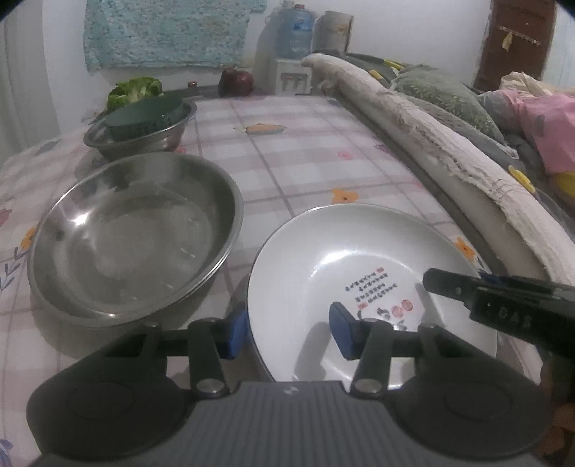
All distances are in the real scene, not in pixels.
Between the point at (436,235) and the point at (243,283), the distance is 6.3 inches.
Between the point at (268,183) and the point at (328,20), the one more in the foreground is the point at (268,183).
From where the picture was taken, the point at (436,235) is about 7.8 inches away.
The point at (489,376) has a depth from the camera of 2.1 inches.
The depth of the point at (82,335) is 5.9 inches.
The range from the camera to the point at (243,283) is 7.9 inches.
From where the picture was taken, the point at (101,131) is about 11.6 inches away.
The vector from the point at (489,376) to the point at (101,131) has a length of 18.0 inches.
